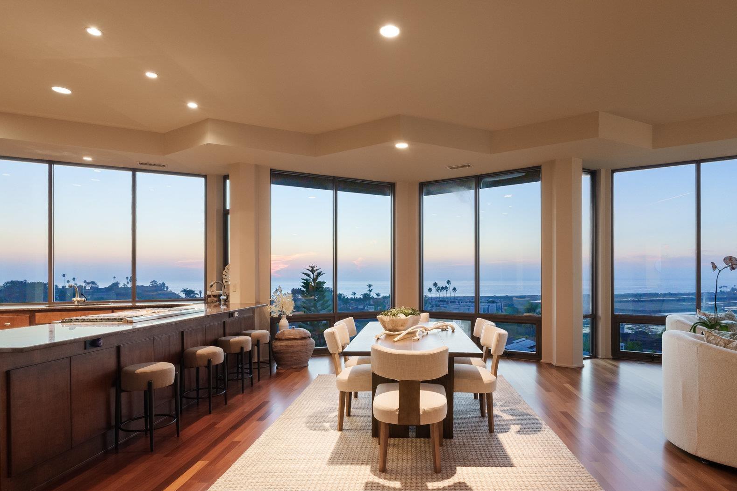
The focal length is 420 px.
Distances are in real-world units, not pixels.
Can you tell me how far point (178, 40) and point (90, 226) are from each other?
13.4ft

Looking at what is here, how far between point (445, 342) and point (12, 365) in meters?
2.79

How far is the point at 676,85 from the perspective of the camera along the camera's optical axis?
416 centimetres

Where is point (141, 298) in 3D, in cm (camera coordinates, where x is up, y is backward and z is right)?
(-84, -677, -346)

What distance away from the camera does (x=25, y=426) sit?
8.43 ft

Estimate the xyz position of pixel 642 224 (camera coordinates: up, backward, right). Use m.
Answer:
(0.33, -6.13, 4.21)

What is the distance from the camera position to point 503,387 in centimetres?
468

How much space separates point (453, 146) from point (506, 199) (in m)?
1.72

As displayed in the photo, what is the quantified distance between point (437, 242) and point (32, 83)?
18.0 feet

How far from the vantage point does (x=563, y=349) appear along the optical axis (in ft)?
18.8

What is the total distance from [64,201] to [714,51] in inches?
316

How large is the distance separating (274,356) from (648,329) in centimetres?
561

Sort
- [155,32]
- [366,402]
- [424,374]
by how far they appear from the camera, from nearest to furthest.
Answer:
[424,374]
[155,32]
[366,402]

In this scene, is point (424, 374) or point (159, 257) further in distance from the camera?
point (159, 257)

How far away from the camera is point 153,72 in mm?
4309

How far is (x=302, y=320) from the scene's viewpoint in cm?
681

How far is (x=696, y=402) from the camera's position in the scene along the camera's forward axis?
2690mm

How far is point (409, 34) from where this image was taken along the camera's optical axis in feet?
11.5

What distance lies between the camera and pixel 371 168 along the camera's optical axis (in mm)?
6594

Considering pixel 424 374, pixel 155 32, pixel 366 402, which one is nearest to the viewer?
pixel 424 374

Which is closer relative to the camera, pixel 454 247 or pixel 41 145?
pixel 41 145

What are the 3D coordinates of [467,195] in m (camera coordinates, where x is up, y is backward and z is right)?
(0.83, -7.04, 1.69)

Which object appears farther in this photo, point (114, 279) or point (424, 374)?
point (114, 279)
